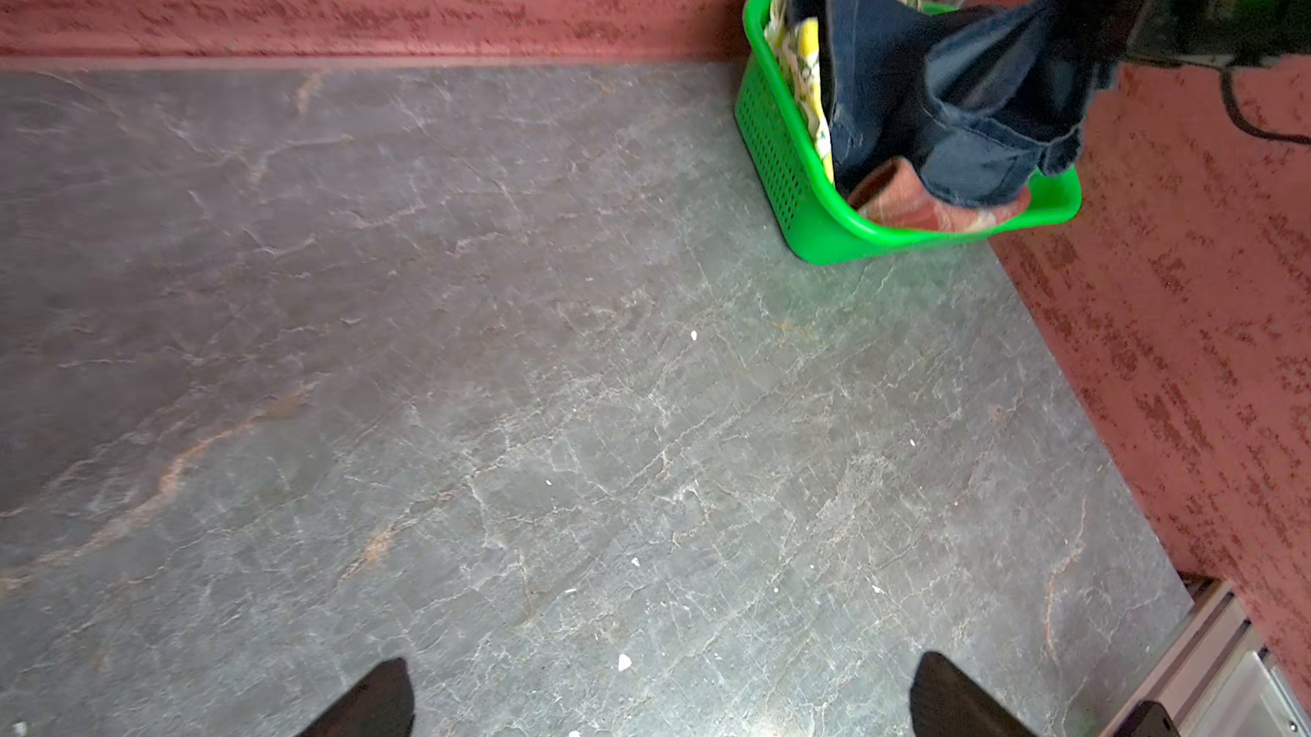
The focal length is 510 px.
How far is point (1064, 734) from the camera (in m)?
0.43
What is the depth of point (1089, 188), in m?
0.58
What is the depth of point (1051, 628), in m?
0.47
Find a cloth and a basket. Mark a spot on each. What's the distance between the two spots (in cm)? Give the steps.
Cloth: at (889, 196), depth ≈ 41.1 cm
Basket: at (819, 226), depth ≈ 45.0 cm
Difference in the image plane ≈ 4.6 cm
Depth difference = 45.0 − 41.1 = 3.9 cm
Distance = √(difference in the image plane² + depth difference²) = √(4.6² + 3.9²) = 6.0 cm
